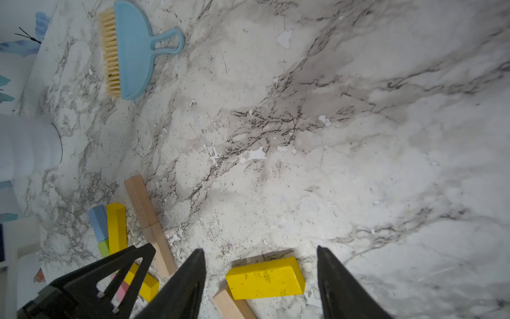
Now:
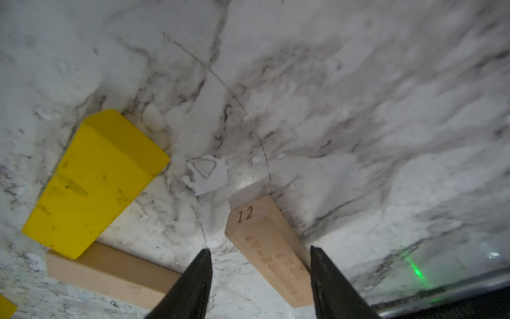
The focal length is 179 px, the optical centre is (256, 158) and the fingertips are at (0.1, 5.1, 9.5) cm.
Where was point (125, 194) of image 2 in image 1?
[285, 292]
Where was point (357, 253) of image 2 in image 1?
out of view
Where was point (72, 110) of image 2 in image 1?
[277, 247]
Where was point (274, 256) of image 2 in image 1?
out of view
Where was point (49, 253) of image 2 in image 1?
[227, 290]
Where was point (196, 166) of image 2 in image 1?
[314, 292]
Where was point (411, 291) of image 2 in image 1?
out of view
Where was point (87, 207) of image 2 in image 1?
[265, 286]
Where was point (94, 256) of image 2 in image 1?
[241, 305]
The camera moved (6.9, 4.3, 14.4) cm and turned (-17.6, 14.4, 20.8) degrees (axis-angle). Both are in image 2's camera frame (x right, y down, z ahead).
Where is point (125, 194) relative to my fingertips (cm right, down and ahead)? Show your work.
Same point in image 1: (285, 292)
Lens distortion: small
Without the rotation = (285, 292) rotated by (17.6, -14.4, -20.8) degrees = (268, 211)
Shift in x = 268 - 125 = 143 px
Pixels from centre = 268 - 256 = 12 px
Depth = (focal length * move right - pixels from centre * move ahead) / shift = (179 * 6.9 - 12 * 14.4) / 143 = (1235.1 - 172.8) / 143 = 1062.3 / 143 = 7.4 cm
Right of the camera = (x - centre x) * depth / focal length = (125 - 256) * 7.4 / 179 = -5.4 cm
Down from the camera = (y - centre y) * depth / focal length = (194 - 158) * 7.4 / 179 = 1.5 cm
Offset = (right, down, depth) - fingertips = (-5.4, 1.5, 7.4) - (0.1, 5.1, 9.5) = (-5.5, -3.6, -2.1) cm
Between the fingers? no
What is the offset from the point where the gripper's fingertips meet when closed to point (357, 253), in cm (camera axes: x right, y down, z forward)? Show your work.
Same point in image 1: out of view, so can't triangulate
Depth ~ 10.6 cm
Right of the camera ~ 6.0 cm
Down from the camera ~ 5.3 cm
Offset = (right, down, depth) - fingertips = (6.0, 5.3, 10.6) - (0.1, 5.1, 9.5) = (5.9, 0.2, 1.1) cm
Between the fingers? no
